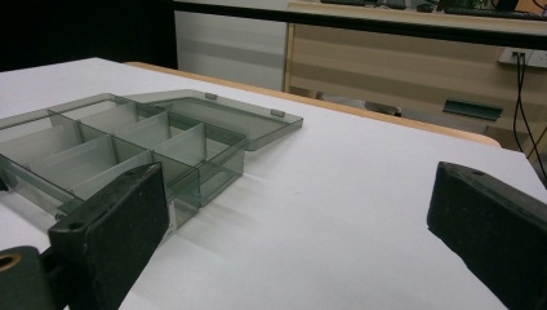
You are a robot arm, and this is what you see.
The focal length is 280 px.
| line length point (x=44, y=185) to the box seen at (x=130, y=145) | 63 mm |
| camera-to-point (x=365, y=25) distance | 981 mm |
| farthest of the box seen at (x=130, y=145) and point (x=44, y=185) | the box seen at (x=130, y=145) |
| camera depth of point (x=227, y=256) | 184 mm |
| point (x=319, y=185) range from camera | 259 mm |
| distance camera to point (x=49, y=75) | 500 mm |
